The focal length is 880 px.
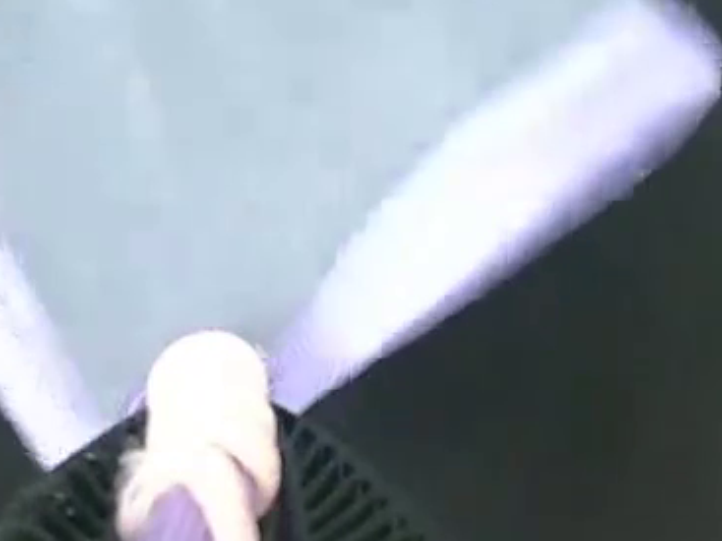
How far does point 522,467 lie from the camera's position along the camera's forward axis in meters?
0.299

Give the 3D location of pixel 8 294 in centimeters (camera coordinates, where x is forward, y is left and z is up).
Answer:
(24.1, 9.8, -0.6)

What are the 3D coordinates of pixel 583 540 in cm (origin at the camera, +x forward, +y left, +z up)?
(31.1, -7.8, -9.4)

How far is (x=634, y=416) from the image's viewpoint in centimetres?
30.6

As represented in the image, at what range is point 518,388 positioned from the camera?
29.2cm

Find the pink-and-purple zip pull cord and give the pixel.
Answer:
[193, 526]

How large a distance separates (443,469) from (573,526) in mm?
55

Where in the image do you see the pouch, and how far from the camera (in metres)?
[248, 91], 0.248 metres

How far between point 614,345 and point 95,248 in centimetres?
16.9

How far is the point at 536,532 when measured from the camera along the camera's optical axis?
12.01 inches

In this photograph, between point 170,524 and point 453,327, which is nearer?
point 170,524

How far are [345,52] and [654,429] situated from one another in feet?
0.546

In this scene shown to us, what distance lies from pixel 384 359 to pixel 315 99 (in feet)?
0.269

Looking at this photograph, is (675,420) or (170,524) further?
(675,420)

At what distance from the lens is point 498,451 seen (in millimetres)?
295

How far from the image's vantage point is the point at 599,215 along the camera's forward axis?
0.942 ft

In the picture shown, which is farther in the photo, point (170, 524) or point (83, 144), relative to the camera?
point (83, 144)

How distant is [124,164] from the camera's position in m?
0.243

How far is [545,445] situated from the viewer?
0.299 m
